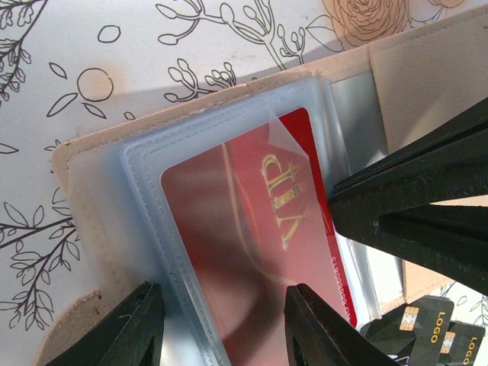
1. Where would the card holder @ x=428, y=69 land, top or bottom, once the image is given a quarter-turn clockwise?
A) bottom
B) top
A) bottom
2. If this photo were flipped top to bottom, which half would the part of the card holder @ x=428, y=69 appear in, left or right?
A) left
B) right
B) right
